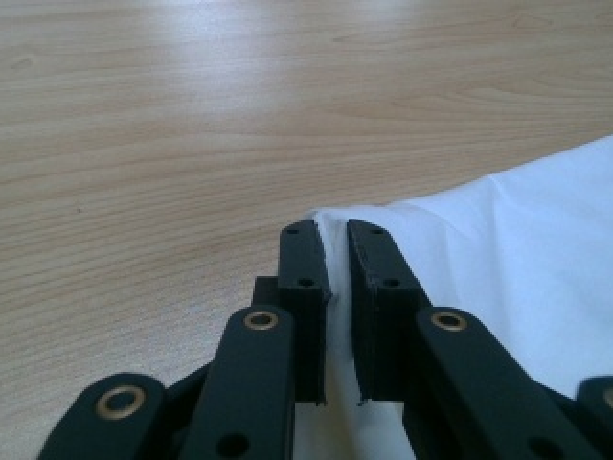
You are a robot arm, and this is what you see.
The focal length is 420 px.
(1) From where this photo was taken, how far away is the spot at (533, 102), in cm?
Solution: Approximately 22.4 centimeters.
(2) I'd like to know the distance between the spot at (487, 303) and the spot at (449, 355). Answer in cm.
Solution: That's roughly 8.5 centimeters.
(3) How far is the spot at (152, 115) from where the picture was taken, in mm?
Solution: 179 millimeters.
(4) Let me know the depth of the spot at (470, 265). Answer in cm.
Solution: Looks like 15.2 centimeters.
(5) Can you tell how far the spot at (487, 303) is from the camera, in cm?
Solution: About 13.9 centimeters from the camera.
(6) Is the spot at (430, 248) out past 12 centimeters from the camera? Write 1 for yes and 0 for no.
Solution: 1
